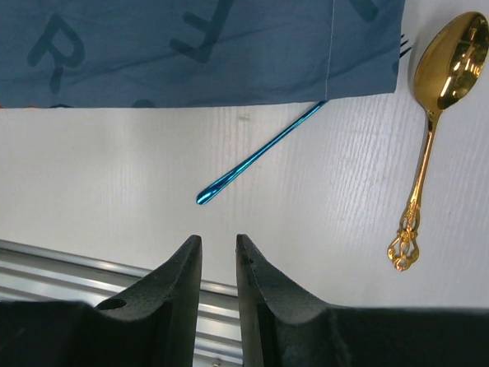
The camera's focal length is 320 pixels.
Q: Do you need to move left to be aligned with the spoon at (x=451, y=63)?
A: no
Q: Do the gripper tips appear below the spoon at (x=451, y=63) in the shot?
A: yes
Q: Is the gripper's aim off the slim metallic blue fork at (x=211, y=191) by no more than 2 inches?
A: no
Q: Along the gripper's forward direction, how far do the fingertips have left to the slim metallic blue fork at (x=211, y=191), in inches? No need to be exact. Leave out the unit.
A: 5
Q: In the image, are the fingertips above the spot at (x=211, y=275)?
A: yes
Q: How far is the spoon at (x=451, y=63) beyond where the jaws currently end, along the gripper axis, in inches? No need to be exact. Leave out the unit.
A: 5
